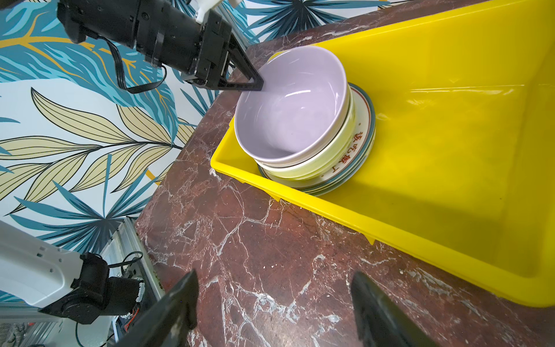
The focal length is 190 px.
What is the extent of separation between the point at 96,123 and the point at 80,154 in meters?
0.09

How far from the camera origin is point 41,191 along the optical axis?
0.51 m

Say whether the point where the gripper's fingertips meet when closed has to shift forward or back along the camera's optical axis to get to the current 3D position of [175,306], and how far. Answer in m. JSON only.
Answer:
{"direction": "back", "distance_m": 0.020}

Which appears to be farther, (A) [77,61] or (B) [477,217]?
(A) [77,61]

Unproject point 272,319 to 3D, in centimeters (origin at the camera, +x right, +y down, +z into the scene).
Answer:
(0.0, 18.9, 26.4)

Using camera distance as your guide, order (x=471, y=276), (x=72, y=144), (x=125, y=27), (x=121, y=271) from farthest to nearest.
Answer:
1. (x=72, y=144)
2. (x=121, y=271)
3. (x=125, y=27)
4. (x=471, y=276)

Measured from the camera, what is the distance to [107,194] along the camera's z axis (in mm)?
608

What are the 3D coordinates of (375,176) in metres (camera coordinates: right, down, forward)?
(0.141, 0.009, 0.268)

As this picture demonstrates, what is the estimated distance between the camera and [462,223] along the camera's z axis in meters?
0.20

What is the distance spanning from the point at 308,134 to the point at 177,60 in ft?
0.60

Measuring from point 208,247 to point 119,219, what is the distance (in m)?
0.46

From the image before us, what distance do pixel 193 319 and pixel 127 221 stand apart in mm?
703

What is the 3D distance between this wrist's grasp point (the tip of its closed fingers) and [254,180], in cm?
16.9

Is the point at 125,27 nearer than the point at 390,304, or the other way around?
the point at 390,304

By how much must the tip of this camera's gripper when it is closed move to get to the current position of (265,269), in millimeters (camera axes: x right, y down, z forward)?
(-9, 94, 207)

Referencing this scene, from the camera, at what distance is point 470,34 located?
0.21 metres

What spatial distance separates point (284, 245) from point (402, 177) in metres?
0.19

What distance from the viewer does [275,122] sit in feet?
1.01

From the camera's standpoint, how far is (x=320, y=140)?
8.02 inches

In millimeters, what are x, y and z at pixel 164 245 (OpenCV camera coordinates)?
(-260, 172, 471)

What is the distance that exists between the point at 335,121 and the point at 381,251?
6.06 inches

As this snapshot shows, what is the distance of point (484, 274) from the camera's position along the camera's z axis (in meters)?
0.12

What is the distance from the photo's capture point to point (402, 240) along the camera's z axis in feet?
0.48

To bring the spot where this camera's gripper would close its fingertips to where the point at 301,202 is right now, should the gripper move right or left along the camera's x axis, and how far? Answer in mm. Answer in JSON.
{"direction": "right", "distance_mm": 31}

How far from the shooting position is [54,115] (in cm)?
49.2

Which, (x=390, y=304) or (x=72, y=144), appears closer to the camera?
(x=390, y=304)

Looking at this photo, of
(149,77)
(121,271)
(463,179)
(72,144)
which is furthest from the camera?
(149,77)
